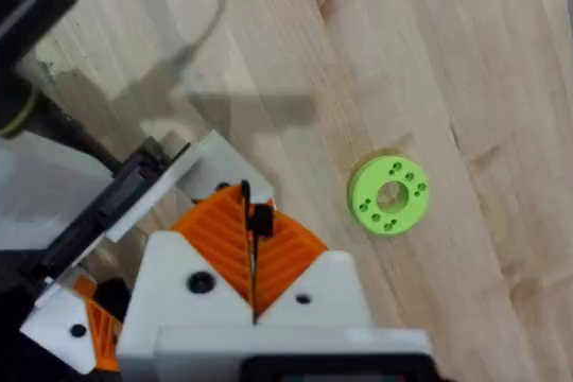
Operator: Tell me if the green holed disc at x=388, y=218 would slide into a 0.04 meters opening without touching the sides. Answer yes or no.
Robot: no
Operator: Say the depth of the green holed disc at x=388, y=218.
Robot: Close to 428 millimeters.
